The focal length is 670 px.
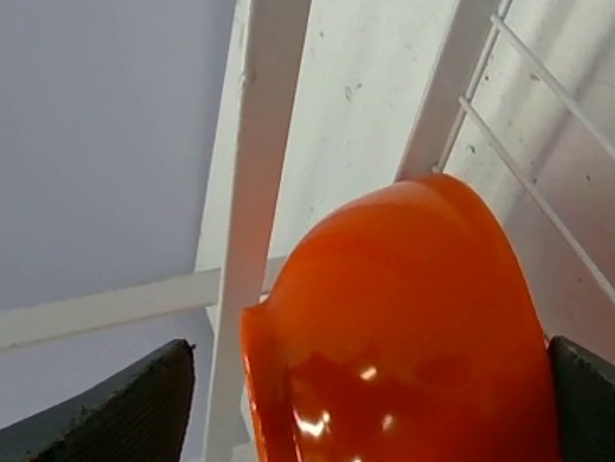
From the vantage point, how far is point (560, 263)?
8.82 inches

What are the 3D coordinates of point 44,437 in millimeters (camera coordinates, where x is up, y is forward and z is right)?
(-29, 95, -37)

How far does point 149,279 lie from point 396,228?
1.999 feet

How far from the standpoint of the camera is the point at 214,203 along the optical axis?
0.61 meters

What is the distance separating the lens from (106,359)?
0.75 metres

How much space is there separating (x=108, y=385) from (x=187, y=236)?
0.57m

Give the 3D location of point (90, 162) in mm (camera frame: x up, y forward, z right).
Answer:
(53, 546, -170)

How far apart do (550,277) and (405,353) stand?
0.13 m

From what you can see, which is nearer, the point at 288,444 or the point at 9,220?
the point at 288,444

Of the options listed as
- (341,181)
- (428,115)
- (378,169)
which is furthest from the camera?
(341,181)

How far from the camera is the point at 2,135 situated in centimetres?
49.1

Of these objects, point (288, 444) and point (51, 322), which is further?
point (51, 322)

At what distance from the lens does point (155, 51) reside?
479 mm

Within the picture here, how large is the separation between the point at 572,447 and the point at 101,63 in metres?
0.42

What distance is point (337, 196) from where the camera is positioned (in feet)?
1.29

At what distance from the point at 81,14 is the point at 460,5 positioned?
0.33 metres

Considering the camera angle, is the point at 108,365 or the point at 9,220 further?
the point at 108,365

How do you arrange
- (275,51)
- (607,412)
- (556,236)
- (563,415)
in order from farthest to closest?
(556,236) → (275,51) → (563,415) → (607,412)

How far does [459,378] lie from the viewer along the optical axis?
12.0 centimetres

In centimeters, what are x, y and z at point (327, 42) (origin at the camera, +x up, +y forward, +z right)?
(10.3, 37.0, 1.2)

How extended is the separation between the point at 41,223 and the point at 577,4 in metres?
0.49

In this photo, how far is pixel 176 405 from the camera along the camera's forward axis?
14.0cm

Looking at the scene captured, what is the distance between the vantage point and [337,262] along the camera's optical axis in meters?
0.14
